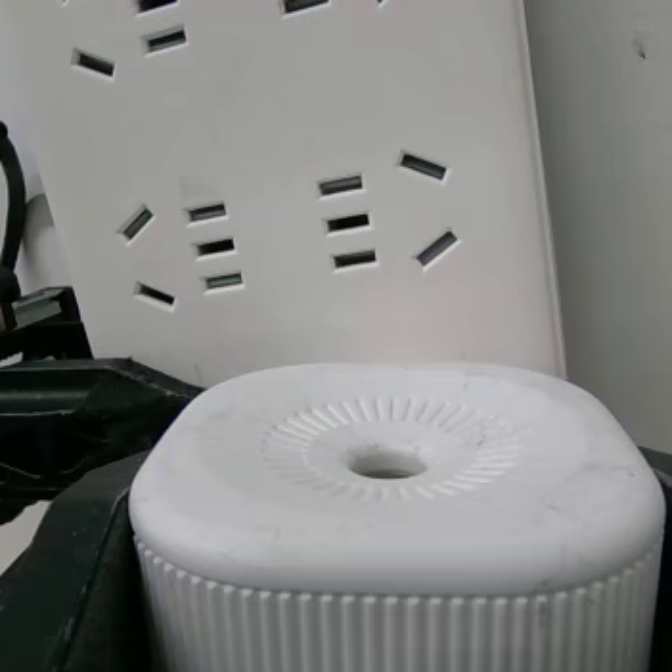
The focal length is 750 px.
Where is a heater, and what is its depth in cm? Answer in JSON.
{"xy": [397, 581], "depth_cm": 6.3}
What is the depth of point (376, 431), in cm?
9.5
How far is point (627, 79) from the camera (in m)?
0.141
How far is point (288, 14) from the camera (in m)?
0.108
